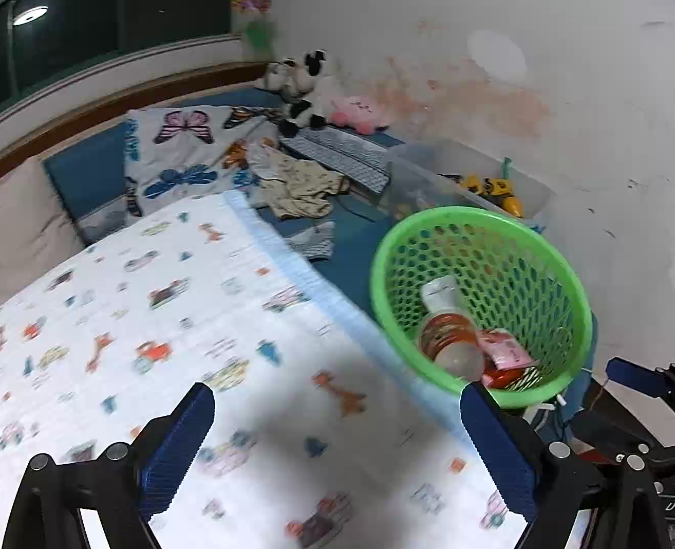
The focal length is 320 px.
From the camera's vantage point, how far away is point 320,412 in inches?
9.51

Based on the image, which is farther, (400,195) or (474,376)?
(400,195)

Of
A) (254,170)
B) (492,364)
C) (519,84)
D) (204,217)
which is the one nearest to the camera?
(492,364)

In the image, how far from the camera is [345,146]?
105.3 cm

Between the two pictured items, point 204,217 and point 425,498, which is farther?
point 204,217

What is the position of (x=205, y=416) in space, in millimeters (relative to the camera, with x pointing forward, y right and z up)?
(93, -45, -47)

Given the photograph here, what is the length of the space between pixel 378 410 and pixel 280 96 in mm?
1338

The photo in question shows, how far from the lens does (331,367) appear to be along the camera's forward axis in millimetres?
274

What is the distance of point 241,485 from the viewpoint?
19.0cm

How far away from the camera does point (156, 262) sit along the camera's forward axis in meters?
0.367

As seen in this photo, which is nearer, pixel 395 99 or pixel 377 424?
pixel 377 424

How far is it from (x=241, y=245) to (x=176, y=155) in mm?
770

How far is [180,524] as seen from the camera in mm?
158

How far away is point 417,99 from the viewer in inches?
37.98

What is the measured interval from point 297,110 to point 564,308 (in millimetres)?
1174

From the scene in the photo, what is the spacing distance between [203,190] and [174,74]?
1018mm

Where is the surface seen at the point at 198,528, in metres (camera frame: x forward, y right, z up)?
(0.159, -0.103, -0.183)

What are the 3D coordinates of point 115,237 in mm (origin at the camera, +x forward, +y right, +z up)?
(409, -350, 66)

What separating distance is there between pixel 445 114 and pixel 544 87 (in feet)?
1.185

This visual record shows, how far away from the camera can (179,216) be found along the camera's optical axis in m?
0.449

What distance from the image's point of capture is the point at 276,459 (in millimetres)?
209

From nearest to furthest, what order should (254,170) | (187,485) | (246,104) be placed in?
(187,485)
(254,170)
(246,104)

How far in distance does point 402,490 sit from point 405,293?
0.976 feet
